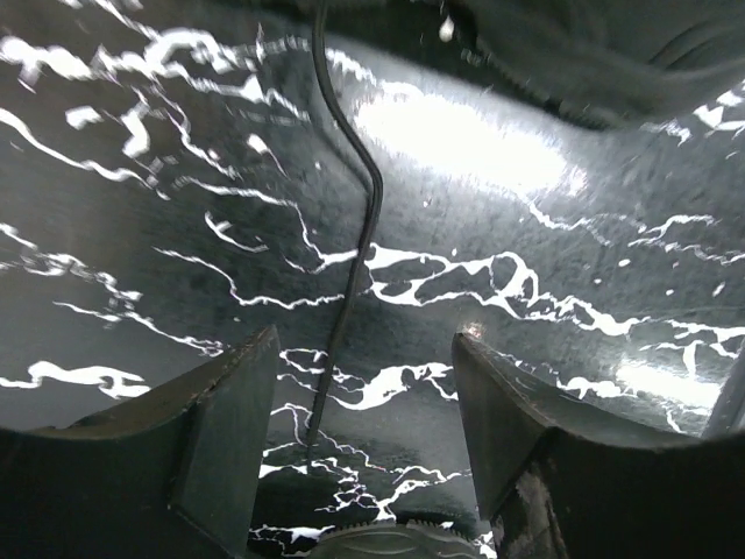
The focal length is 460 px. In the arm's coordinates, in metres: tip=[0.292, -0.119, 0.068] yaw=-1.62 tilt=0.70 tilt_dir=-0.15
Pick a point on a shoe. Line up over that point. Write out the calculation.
Shoe: pixel (412, 540)
Spot straight below the gripper: (358, 305)
Offset right in the image ≈ 0.027 m
Offset up in the image ≈ -0.115 m
Image right, in the arm's axes = (cos(yaw), sin(yaw)) = (cos(-1.62), sin(-1.62)) = (-0.049, -0.999)
Image up, in the arm's axes = (-sin(yaw), cos(yaw)) = (0.999, -0.049)
Move = offset right × image right + offset up × image up = 0.027 × (-0.049, -0.999) + (-0.115) × (0.999, -0.049) = (-0.116, -0.021) m
New position = tip + move = (0.292, -0.119) + (-0.116, -0.021) = (0.176, -0.140) m
Length of the move = √((-0.116)² + (-0.021)²) = 0.118 m
Lined up before the move (within 0.02 m)? 0.118 ≥ 0.02, so no
